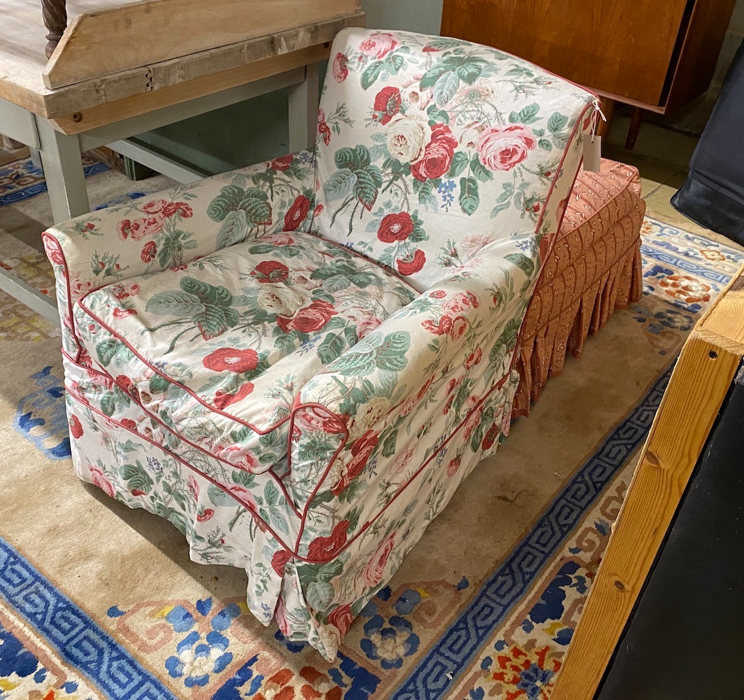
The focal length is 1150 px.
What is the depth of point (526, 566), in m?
2.229
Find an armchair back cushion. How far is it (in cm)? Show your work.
Position in the image: (440, 149)
Edge pixels: (317, 151), (578, 149)
Apparent size = sqrt((578 - 317)^2 + (151 - 149)^2) = 261 px
True size: about 51.0 cm
Depth = focal length * true size / apparent size = 1150 * 51.0 / 261 = 224.7 cm
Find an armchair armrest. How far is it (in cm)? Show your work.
Position in the image: (411, 383)
Edge pixels: (299, 506), (535, 245)
Apparent size = sqrt((535 - 299)^2 + (506 - 245)^2) = 352 px
True size: about 59.8 cm
Depth = focal length * true size / apparent size = 1150 * 59.8 / 352 = 195.4 cm
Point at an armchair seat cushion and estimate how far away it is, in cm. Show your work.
Position in the image: (234, 339)
Edge pixels: (98, 368), (407, 285)
Apparent size = sqrt((407 - 98)^2 + (368 - 285)^2) = 320 px
True size: about 58.2 cm
Depth = focal length * true size / apparent size = 1150 * 58.2 / 320 = 209.2 cm
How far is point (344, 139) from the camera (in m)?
2.365
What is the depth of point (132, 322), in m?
2.054
